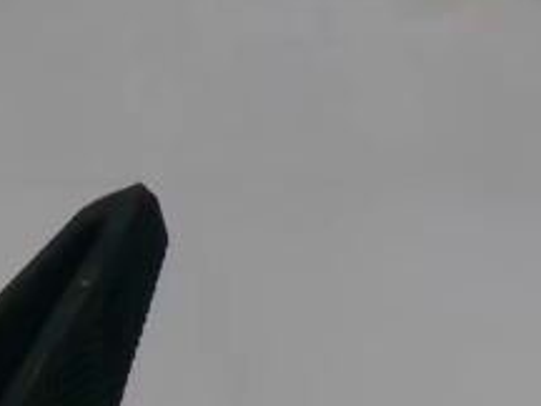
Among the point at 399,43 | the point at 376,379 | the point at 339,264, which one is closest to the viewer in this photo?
the point at 376,379

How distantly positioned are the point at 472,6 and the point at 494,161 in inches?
5.79

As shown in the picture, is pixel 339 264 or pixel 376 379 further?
pixel 339 264

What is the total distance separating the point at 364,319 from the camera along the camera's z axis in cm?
28.7

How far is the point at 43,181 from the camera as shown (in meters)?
0.361

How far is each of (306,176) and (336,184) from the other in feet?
0.045

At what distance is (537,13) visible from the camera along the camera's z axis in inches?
17.78

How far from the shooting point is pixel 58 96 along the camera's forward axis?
0.410 meters

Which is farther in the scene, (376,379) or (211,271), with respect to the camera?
(211,271)

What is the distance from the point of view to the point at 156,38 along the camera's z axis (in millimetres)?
449

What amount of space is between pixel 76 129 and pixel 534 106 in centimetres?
21.3

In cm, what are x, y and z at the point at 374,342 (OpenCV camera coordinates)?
(3.7, 4.8, 27.9)

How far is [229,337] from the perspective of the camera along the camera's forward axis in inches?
11.27

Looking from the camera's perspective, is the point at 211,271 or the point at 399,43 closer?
the point at 211,271

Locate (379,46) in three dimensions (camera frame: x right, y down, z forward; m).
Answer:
(0.059, -0.083, 0.432)

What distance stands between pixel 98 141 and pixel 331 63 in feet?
0.400

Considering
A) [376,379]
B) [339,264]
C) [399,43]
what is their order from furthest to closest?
[399,43] → [339,264] → [376,379]

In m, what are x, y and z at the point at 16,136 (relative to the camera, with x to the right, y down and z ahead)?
(-0.109, -0.029, 0.386)

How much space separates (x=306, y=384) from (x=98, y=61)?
23.1 centimetres

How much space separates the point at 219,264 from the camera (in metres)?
0.314

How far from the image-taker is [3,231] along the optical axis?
337 mm

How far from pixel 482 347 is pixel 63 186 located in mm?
186

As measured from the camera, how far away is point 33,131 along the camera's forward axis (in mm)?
389
